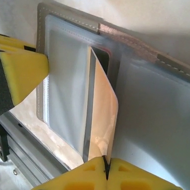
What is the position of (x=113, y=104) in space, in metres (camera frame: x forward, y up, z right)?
(0.100, -0.005, 0.010)

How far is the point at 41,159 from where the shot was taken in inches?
9.90

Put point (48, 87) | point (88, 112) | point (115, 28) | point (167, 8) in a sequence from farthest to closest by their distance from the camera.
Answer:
point (48, 87)
point (88, 112)
point (115, 28)
point (167, 8)

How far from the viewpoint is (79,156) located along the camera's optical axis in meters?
0.177

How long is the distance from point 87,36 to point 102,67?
0.84 inches

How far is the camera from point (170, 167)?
97 millimetres

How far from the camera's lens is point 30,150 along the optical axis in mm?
270

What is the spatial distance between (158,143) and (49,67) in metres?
0.097

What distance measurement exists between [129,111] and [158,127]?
0.71 inches

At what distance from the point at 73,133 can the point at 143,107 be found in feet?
0.227

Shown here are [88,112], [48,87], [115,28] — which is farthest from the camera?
[48,87]

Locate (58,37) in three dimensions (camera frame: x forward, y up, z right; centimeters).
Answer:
(13.6, 4.0, -2.5)

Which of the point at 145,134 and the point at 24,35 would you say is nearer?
the point at 145,134

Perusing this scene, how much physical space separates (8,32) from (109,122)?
15.6 centimetres

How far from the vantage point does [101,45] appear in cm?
11.3

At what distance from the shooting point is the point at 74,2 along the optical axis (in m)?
0.123

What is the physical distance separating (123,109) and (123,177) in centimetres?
4.5

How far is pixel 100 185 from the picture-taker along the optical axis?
0.067m

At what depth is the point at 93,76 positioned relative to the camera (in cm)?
12.0

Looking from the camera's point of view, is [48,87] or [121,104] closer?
[121,104]

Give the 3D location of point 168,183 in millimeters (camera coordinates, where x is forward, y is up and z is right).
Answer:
(67, -31, 26)

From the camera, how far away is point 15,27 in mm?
186

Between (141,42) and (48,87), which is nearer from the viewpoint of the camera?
(141,42)
